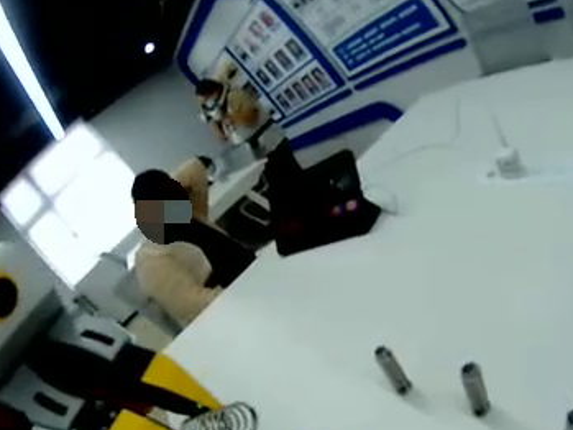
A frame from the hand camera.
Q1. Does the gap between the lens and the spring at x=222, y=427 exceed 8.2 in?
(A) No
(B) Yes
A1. (A) No

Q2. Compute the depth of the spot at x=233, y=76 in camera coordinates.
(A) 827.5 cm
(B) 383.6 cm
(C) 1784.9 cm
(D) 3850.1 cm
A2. (B) 383.6 cm

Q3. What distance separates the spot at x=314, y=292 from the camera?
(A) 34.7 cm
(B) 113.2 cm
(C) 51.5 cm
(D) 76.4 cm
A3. (C) 51.5 cm

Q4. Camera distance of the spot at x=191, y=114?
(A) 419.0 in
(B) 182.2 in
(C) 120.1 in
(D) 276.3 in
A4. (B) 182.2 in

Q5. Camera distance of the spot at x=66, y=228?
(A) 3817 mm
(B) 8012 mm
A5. (A) 3817 mm

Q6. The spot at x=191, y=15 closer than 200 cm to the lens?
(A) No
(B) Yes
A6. (A) No

